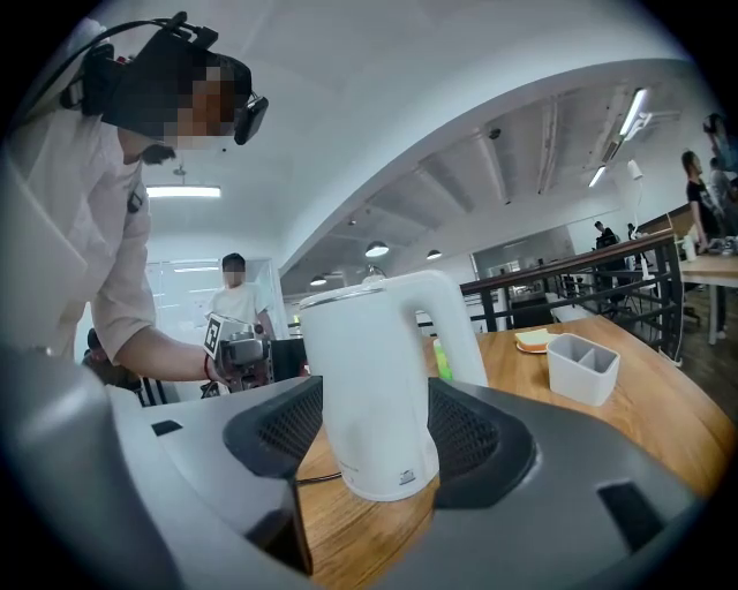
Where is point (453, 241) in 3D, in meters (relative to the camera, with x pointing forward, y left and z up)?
(6.164, -3.227, 2.056)

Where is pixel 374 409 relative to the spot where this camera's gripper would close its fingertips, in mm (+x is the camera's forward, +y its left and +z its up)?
(41, -11, -56)

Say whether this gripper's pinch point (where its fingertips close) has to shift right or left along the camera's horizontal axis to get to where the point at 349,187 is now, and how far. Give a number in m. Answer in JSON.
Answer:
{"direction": "left", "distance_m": 0.203}

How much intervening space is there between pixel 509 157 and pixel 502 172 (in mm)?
617

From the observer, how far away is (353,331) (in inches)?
6.02

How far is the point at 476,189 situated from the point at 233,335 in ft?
20.159

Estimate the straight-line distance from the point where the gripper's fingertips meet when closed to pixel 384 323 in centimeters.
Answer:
5.7

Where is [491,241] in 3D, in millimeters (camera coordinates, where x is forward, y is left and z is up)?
(5266, -4291, 1884)

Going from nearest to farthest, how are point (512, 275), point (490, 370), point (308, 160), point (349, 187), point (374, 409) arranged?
point (374, 409), point (490, 370), point (512, 275), point (349, 187), point (308, 160)

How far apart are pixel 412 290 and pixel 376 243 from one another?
3.741 meters

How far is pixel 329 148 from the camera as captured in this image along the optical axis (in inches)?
74.96

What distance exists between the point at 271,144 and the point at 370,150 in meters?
1.880

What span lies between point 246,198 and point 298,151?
146.8 cm

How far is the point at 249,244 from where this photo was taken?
3.038 m

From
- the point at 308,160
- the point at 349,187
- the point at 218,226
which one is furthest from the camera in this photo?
the point at 218,226

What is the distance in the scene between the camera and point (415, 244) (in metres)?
7.225

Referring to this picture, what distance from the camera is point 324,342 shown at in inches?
6.38

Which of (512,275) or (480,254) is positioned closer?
(512,275)

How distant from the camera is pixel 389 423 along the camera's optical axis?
0.478 ft

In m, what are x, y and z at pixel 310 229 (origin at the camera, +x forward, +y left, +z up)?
(2.362, 0.846, 0.940)

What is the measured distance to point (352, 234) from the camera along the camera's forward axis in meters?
5.633

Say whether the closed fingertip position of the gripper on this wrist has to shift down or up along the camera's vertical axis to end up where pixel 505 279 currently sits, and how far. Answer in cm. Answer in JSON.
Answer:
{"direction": "up", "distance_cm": 14.6}

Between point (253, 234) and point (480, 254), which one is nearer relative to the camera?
point (253, 234)

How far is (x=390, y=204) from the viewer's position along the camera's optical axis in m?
4.481

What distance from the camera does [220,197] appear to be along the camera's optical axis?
97.62 inches

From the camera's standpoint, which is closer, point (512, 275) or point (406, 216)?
point (512, 275)

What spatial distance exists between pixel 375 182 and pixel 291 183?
2154mm
